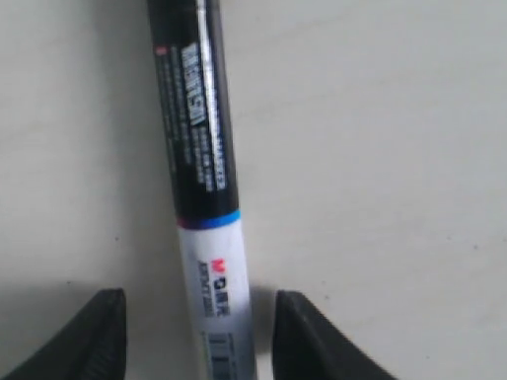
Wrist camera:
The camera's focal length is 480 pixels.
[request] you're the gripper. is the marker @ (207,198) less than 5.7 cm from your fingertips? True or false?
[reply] True.
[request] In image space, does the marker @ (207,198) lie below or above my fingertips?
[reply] Above.
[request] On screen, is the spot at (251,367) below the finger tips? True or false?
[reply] True.
